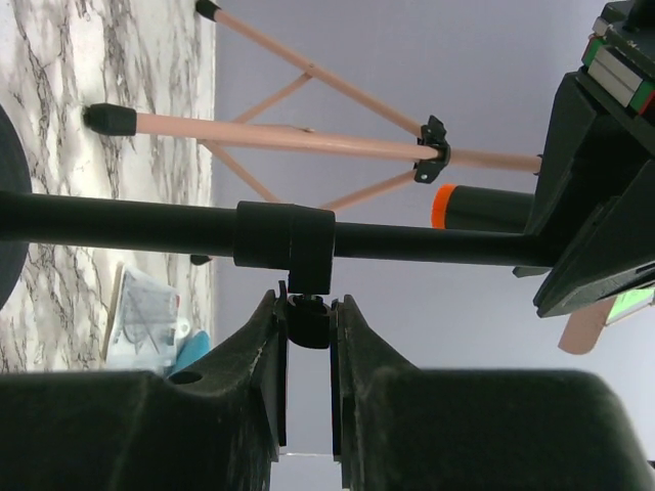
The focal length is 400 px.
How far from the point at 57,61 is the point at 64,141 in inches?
1.65

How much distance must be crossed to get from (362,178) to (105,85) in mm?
441

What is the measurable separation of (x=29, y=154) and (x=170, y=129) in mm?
90

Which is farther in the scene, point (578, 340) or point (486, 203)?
point (578, 340)

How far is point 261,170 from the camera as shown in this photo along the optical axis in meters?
0.650

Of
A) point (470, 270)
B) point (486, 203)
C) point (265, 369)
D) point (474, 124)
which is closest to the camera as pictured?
point (265, 369)

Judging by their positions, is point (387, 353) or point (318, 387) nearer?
point (387, 353)

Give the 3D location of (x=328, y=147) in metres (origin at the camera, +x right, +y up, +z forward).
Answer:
(-0.002, 0.086, 0.341)

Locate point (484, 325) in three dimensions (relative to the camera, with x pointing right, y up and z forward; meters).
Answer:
(0.286, -0.144, 0.743)

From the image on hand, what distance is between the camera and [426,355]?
76.4 centimetres

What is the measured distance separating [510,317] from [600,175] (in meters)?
0.681

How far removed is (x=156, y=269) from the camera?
392mm

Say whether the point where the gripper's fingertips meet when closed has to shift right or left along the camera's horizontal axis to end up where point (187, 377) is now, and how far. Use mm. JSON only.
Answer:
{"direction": "left", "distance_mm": 20}

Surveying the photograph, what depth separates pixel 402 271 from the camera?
0.706 metres

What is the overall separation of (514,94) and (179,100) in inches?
19.75

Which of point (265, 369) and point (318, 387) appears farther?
point (318, 387)

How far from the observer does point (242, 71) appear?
606mm

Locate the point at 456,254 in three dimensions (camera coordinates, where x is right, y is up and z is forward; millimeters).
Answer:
(44, -2, 141)

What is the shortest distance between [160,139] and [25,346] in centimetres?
23.3

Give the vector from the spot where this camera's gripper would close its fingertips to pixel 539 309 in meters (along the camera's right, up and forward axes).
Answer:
(0.087, -0.004, 0.006)

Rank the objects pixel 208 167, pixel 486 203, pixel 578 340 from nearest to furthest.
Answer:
pixel 486 203, pixel 578 340, pixel 208 167

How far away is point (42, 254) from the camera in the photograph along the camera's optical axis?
0.212 metres

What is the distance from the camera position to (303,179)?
0.657m

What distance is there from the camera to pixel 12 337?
7.60 inches

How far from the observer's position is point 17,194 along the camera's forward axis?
117mm

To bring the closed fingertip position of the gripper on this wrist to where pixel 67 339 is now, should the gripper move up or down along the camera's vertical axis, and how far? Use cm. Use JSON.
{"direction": "down", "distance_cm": 3.5}

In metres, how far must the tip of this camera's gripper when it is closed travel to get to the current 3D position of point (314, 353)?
0.640
